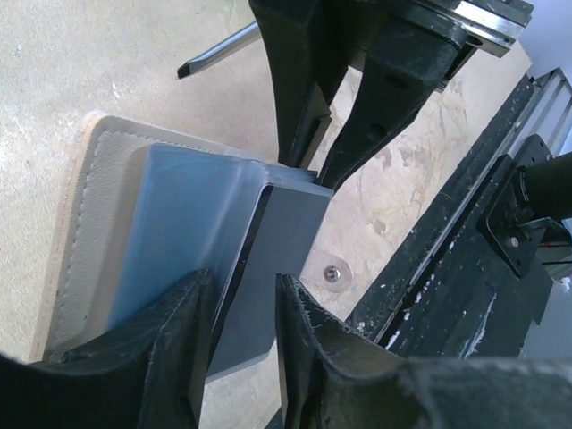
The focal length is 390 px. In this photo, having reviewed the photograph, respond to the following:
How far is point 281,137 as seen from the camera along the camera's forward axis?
0.174m

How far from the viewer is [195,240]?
0.130 m

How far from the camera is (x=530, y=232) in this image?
0.390m

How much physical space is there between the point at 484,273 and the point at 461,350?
0.272 ft

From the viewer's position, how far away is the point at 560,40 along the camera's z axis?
1.890 ft

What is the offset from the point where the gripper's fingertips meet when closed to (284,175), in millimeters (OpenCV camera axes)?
(16, -42, 12)

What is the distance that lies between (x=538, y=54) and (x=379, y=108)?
0.607 m

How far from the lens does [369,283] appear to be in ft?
0.918

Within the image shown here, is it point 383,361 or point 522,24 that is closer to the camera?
point 383,361

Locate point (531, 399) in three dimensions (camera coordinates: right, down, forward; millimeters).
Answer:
(20, 15, 32)

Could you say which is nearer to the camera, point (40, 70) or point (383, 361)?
point (383, 361)

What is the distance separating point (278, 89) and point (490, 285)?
29.3 cm

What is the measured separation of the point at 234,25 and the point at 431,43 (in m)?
0.205

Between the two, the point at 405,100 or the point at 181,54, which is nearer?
the point at 405,100

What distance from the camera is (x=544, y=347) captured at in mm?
368

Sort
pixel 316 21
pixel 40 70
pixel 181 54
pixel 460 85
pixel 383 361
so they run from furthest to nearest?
pixel 460 85, pixel 181 54, pixel 40 70, pixel 316 21, pixel 383 361

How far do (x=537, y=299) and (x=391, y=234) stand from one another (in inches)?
7.55

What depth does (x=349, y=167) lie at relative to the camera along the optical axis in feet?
0.543

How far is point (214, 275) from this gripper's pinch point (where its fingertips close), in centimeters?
1.3

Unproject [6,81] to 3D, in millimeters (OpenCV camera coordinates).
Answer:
(-139, -66, 182)

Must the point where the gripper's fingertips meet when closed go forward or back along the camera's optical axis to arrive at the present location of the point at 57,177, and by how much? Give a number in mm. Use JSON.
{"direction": "forward", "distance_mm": 36}

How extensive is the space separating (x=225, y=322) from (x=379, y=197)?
19.7cm

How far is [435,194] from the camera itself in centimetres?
35.3

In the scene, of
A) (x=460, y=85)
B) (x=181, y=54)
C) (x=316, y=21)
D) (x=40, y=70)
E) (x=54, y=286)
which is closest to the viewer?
(x=54, y=286)

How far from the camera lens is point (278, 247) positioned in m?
0.161

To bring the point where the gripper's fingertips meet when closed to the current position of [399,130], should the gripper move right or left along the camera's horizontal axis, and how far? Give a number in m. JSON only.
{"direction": "right", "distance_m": 0.058}

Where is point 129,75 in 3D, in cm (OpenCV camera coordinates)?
(-9.2, -8.1, 22.0)
